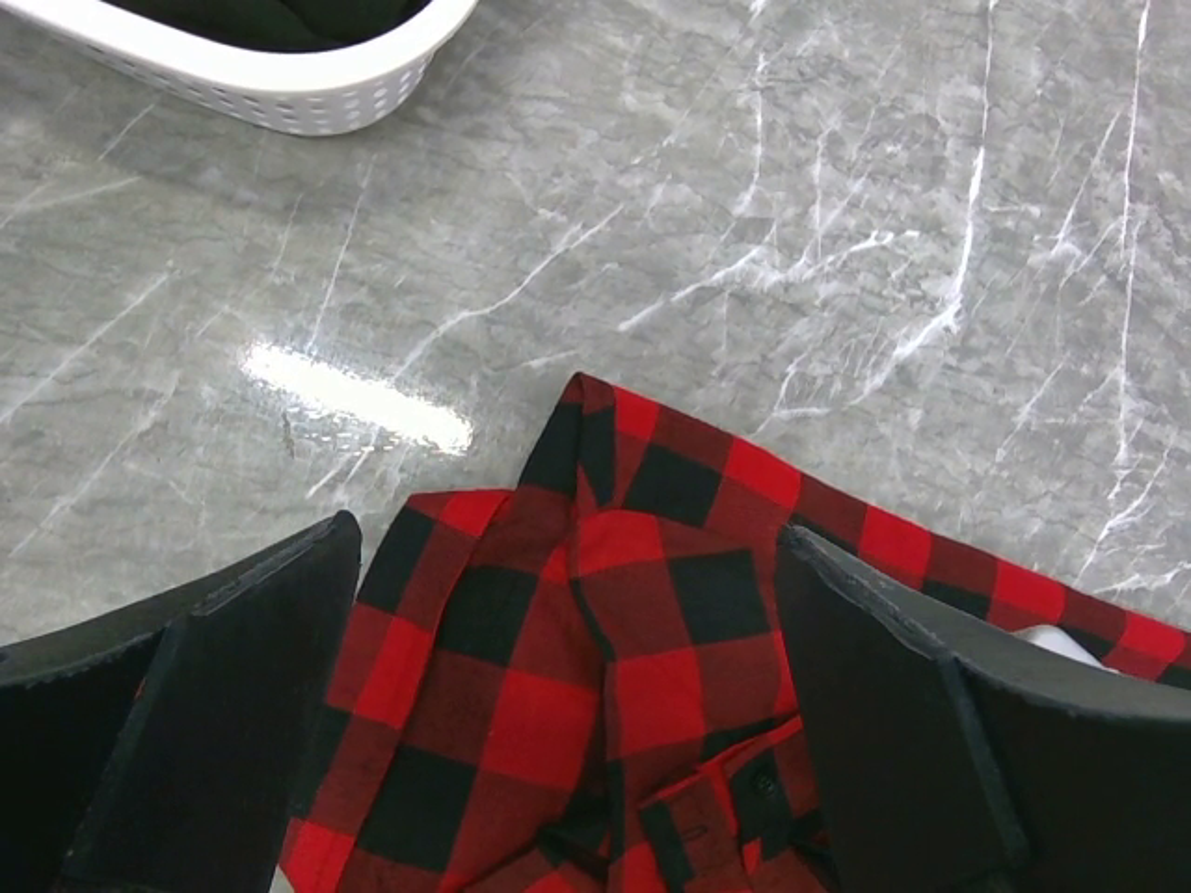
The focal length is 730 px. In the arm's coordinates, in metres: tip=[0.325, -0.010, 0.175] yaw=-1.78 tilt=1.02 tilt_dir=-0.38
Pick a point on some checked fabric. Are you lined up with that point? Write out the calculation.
Checked fabric: pixel (561, 715)
Where the gripper would land if lowered vertically: (486, 536)
Offset right in the picture ≈ 0.034 m
Offset up in the picture ≈ -0.073 m
Picture right, in the arm's axes = (cos(yaw), sin(yaw)) = (cos(-1.78), sin(-1.78)) = (-0.208, -0.978)
Picture up, in the arm's axes = (-sin(yaw), cos(yaw)) = (0.978, -0.208)
Move = offset right × picture right + offset up × picture up = 0.034 × (-0.208, -0.978) + (-0.073) × (0.978, -0.208) = (-0.078, -0.018) m
Target = tip + move = (0.325, -0.010) + (-0.078, -0.018) = (0.247, -0.028) m
Distance to move = √((-0.078)² + (-0.018)²) = 0.080 m
Lined up (within 0.02 m)? 0.080 ≥ 0.02, so no
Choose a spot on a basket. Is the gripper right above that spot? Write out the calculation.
Basket: pixel (307, 93)
Where the gripper would land if lowered vertically: (486, 536)
Offset right in the picture ≈ -0.065 m
Offset up in the picture ≈ 0.132 m
Picture right, in the arm's axes = (cos(yaw), sin(yaw)) = (cos(-1.78), sin(-1.78)) = (-0.208, -0.978)
Picture up, in the arm's axes = (-sin(yaw), cos(yaw)) = (0.978, -0.208)
Move = offset right × picture right + offset up × picture up = -0.065 × (-0.208, -0.978) + 0.132 × (0.978, -0.208) = (0.143, 0.036) m
Target = tip + move = (0.325, -0.010) + (0.143, 0.036) = (0.468, 0.026) m
Distance to move = √(0.143² + 0.036²) = 0.147 m
Lined up (within 0.02 m)? 0.147 ≥ 0.02, so no
